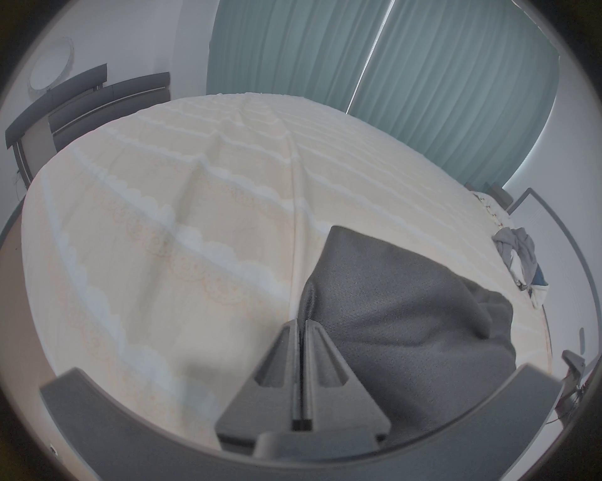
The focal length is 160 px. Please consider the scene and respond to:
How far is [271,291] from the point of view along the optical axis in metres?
0.09

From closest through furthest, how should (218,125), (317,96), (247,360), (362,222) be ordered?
(247,360) → (362,222) → (218,125) → (317,96)

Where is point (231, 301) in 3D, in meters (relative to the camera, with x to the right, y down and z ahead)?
(-0.038, 0.034, 0.083)

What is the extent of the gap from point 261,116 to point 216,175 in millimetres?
265

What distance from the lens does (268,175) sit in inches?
6.37

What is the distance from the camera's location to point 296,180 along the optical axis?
16.6 centimetres

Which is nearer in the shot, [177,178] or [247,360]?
[247,360]

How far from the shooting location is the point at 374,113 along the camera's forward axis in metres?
1.07

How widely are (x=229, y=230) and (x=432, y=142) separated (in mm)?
1710

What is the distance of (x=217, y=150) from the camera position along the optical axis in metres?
0.17

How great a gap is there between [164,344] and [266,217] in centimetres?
10.7

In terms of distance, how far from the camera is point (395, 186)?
257mm

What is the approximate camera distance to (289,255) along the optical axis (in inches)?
4.41

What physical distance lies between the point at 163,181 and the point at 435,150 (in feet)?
5.79

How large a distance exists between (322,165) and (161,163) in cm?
20.0

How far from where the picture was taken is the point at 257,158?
17.7 centimetres

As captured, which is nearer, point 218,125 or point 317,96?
point 218,125

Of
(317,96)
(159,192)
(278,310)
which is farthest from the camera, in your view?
(317,96)

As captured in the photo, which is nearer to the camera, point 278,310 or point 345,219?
point 278,310

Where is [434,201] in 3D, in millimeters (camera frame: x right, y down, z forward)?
(303, -89, 297)

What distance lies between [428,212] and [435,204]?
0.09 m

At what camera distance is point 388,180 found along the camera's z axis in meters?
0.27

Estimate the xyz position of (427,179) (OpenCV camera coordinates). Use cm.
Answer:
(40.2, -19.4, 41.2)
